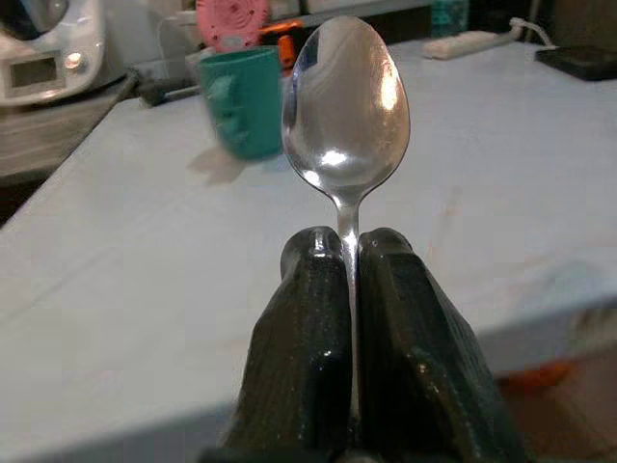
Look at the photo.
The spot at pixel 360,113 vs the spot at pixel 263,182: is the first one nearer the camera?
Yes.
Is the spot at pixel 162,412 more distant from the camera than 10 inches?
No.
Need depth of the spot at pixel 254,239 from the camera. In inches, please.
10.6
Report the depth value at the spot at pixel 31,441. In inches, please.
6.5
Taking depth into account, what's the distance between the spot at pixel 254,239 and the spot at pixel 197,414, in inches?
4.9
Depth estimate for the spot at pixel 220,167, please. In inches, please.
15.2
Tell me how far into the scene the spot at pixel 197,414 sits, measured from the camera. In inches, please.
6.5
